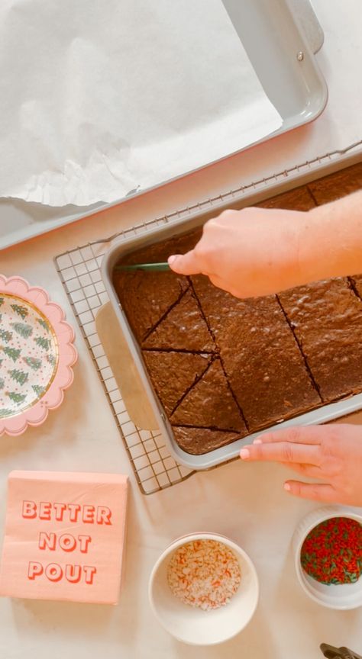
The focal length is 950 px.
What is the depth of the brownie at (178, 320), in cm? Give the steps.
Edge pixels: (141, 343), (213, 343)
Real size ≈ 7.1 cm
Apparent size = 213 − 141 = 72 px
Distance = focal length × real size / apparent size = 950 × 7.1 / 72 = 93.7 cm
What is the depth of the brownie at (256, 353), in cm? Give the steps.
Edge pixels: (199, 277), (262, 428)
Real size ≈ 16.3 cm
Apparent size = √((262 − 199)² + (428 − 277)²) = 164 px
Distance = focal length × real size / apparent size = 950 × 16.3 / 164 = 94.4 cm
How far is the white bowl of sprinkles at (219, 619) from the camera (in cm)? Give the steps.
Edge pixels: (204, 532), (204, 645)
Real size ≈ 11.4 cm
Apparent size = 645 − 532 = 113 px
Distance = focal length × real size / apparent size = 950 × 11.4 / 113 = 95.8 cm
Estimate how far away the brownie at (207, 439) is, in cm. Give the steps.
Edge pixels: (172, 431), (242, 436)
Real size ≈ 6.9 cm
Apparent size = √((242 − 172)² + (436 − 431)²) = 70 px
Distance = focal length × real size / apparent size = 950 × 6.9 / 70 = 93.6 cm
